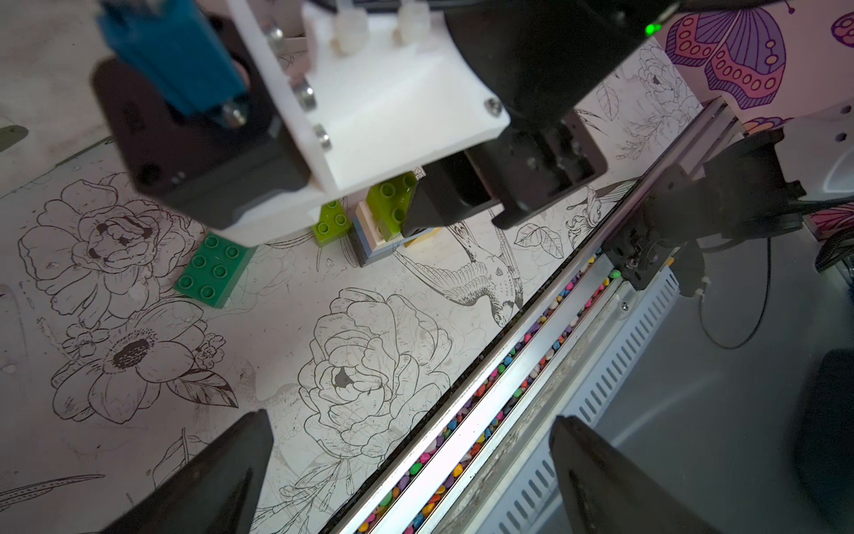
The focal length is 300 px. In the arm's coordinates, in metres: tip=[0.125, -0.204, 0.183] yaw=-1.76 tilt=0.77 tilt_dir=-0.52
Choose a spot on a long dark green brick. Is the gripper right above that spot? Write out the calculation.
Long dark green brick: pixel (209, 271)
Where the gripper would land: (353, 376)
Error right in the picture ~ -0.111 m
Error up in the picture ~ 0.076 m
Picture right, in the arm's axes = (cos(yaw), sin(yaw)) = (cos(-1.76), sin(-1.76)) = (-0.188, -0.982)
Picture up, in the arm's axes = (-sin(yaw), cos(yaw)) = (0.982, -0.188)
Move = error right * picture right + error up * picture up = -0.111 * (-0.188, -0.982) + 0.076 * (0.982, -0.188) = (0.095, 0.095) m
New position = tip + move = (0.125, -0.204) + (0.095, 0.095) = (0.220, -0.109) m
Distance to move = sqrt(0.095**2 + 0.095**2) = 0.134 m
Lined up (within 0.02 m)? 0.134 >= 0.02, so no
